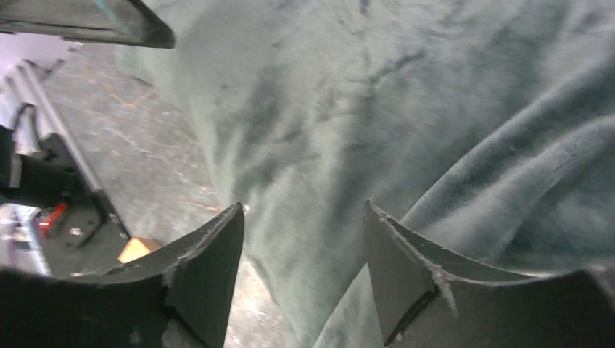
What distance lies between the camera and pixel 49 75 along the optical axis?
1.793ft

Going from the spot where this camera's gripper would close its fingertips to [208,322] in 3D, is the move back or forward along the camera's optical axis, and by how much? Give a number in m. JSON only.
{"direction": "back", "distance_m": 0.058}

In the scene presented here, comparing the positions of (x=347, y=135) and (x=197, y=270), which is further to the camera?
(x=347, y=135)

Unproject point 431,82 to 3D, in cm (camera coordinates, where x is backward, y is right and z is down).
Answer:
(-22.9, 9.2, -6.8)

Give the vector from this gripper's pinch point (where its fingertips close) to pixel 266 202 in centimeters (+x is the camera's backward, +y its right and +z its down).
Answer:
(-10.5, -3.0, 0.6)

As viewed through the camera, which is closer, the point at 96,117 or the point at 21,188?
the point at 21,188

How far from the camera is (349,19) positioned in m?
0.265

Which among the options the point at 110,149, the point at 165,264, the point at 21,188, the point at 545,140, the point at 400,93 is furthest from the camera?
the point at 110,149

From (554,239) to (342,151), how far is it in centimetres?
13.7

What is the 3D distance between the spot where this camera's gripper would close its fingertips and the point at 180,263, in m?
0.077

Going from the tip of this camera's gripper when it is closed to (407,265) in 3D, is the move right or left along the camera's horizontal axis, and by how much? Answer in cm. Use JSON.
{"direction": "right", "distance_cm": 2.8}

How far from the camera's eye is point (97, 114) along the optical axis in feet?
1.557

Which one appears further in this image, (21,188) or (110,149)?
(110,149)

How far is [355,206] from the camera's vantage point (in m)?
0.218

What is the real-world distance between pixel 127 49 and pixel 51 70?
0.189 m

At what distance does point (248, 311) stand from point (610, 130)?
313 millimetres

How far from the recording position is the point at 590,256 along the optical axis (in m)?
0.167

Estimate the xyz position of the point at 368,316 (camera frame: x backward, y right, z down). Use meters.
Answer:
(-0.189, 0.038, 0.086)

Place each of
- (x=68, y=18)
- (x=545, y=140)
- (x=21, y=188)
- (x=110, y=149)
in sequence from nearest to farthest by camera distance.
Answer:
(x=68, y=18)
(x=545, y=140)
(x=21, y=188)
(x=110, y=149)

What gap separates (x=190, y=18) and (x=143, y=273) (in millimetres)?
326

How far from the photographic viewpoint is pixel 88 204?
414 mm

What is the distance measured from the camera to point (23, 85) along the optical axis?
55.8cm

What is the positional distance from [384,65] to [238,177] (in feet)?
0.495

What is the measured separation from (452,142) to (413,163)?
0.029m

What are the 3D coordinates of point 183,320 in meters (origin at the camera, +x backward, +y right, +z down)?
(-0.073, -0.029, 0.034)

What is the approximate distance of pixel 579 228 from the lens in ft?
0.550

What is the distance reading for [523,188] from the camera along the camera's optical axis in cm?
17.2
